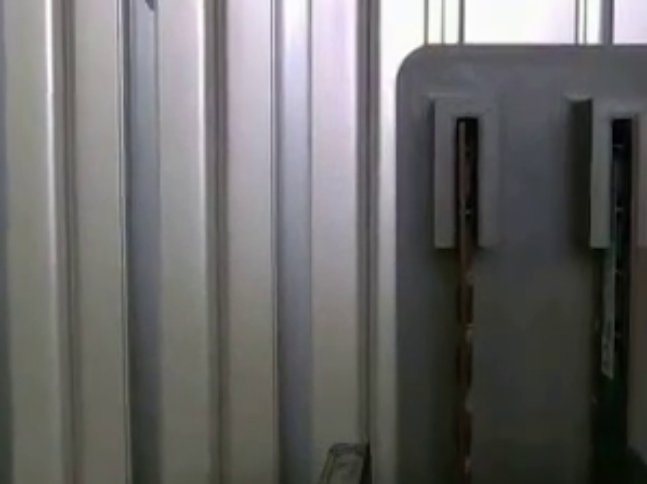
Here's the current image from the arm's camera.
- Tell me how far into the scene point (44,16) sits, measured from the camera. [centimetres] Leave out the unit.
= 22.8
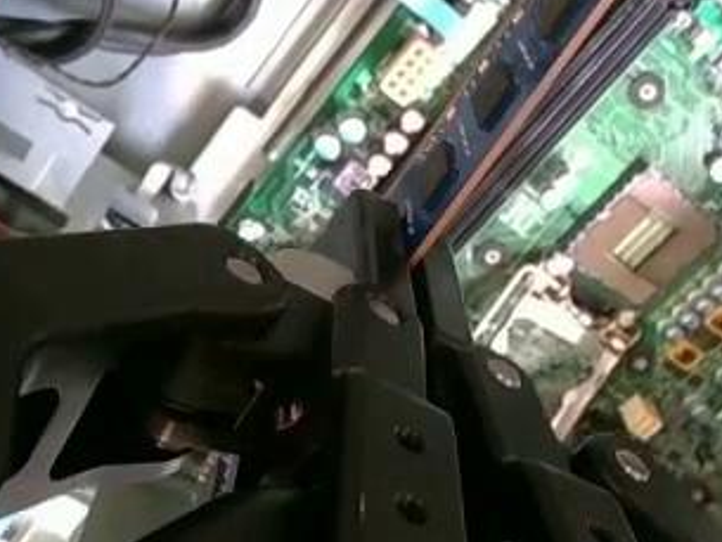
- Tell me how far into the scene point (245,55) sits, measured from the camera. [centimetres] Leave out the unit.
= 31.1
